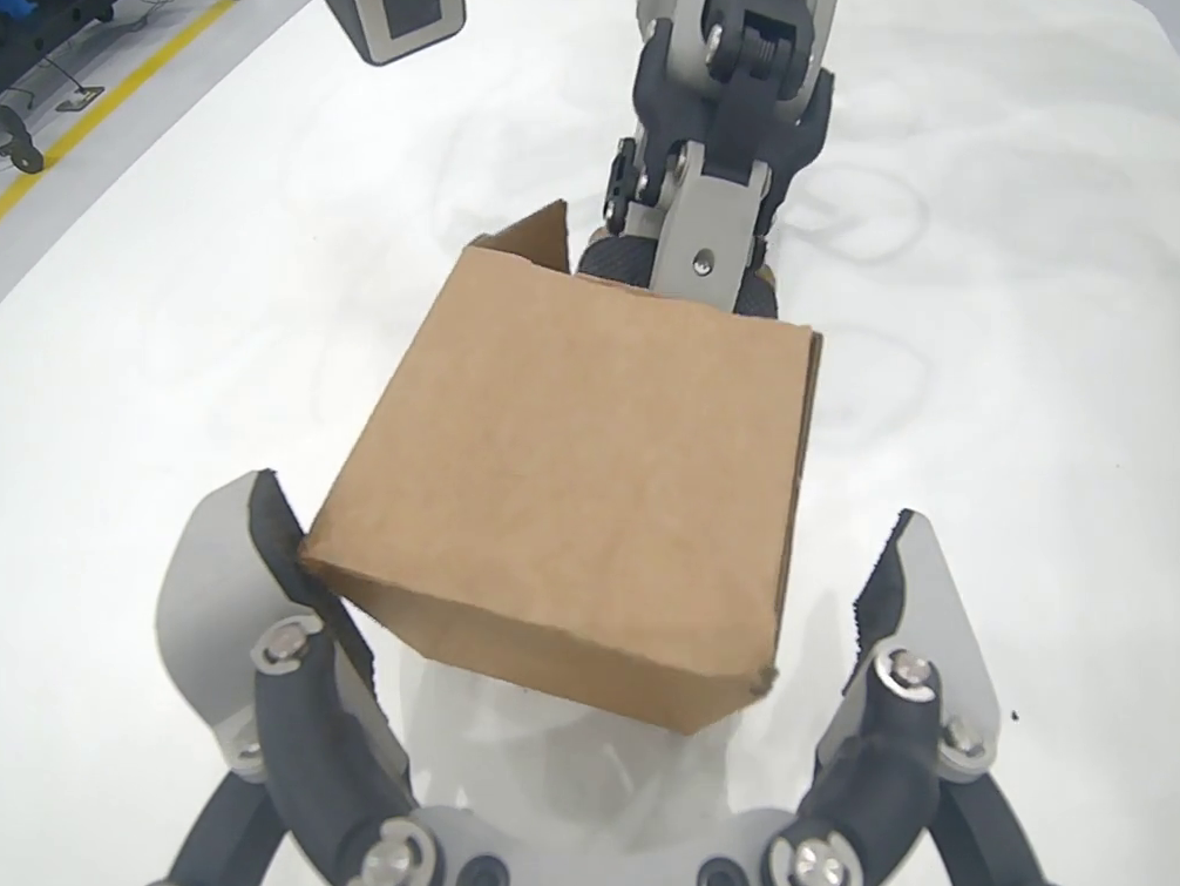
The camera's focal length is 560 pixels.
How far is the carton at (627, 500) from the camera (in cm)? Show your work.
Real size ≈ 8.3 cm
Edges: (361, 435), (791, 541)
Size in the image = √((791 − 361)² + (541 − 435)²) = 443 px
Distance from the camera = focal length × real size / size in the image = 560 × 8.3 / 443 = 10.5 cm
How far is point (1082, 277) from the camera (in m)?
0.244
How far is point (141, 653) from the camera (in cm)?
16.6
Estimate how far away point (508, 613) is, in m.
0.091
